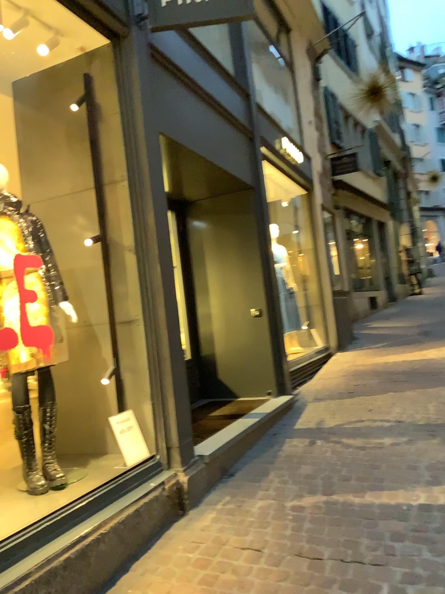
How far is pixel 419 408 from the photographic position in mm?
4246

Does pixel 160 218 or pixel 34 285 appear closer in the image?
pixel 34 285

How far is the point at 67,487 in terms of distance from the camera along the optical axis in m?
2.53

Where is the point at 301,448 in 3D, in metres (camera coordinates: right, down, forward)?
(0.60, 1.18, 3.69)

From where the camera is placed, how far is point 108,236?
3211 mm

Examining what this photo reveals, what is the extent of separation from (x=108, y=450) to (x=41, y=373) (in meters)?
0.79

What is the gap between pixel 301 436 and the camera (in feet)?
12.9

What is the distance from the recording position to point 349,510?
266cm

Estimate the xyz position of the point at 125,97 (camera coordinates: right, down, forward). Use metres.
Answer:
(-0.63, -1.26, 3.21)

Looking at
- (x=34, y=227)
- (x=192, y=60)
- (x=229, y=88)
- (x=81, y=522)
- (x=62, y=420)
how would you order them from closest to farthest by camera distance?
(x=81, y=522), (x=34, y=227), (x=62, y=420), (x=192, y=60), (x=229, y=88)

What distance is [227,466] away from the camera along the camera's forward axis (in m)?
3.49

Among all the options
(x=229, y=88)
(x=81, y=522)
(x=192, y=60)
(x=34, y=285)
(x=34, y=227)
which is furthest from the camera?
(x=229, y=88)

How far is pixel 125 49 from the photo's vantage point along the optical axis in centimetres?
319

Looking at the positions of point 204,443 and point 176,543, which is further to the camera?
point 204,443

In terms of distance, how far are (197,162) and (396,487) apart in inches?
112

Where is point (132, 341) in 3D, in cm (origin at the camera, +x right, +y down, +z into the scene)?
(-57, 32, 314)

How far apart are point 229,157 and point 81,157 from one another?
1.67m

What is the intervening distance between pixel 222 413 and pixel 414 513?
204 cm

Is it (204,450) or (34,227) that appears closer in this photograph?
(34,227)

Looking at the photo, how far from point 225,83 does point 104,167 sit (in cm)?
206

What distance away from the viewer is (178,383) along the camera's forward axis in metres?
3.16

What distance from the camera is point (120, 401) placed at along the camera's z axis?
10.4 feet

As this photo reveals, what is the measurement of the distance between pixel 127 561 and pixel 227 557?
52 centimetres
